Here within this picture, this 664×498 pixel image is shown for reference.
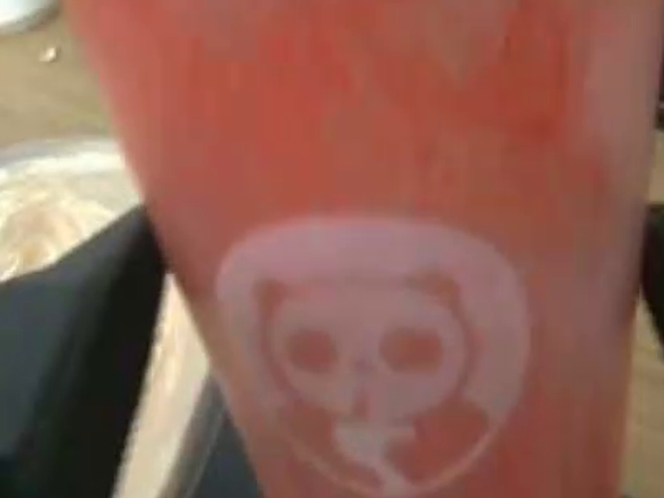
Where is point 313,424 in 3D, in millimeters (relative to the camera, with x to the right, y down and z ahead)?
(-2, 17, 106)

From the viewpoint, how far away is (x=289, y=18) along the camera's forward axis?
0.07 meters

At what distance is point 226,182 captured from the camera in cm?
9.0

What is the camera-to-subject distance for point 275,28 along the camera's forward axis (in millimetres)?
77

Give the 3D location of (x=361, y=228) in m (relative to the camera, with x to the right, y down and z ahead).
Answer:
(0.003, -0.002, 0.085)

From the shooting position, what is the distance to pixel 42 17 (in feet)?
1.58

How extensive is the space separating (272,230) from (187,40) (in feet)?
0.06

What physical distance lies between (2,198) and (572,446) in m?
0.19

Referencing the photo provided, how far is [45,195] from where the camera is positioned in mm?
245

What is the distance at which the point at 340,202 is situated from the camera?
8.5 centimetres

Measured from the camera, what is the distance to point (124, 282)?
0.356ft

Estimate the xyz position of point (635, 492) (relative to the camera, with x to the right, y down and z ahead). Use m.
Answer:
(0.084, 0.051, 0.222)

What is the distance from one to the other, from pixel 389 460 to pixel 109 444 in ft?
0.12

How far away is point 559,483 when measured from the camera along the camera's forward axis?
11.5 centimetres

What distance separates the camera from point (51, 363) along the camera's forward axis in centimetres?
9.1
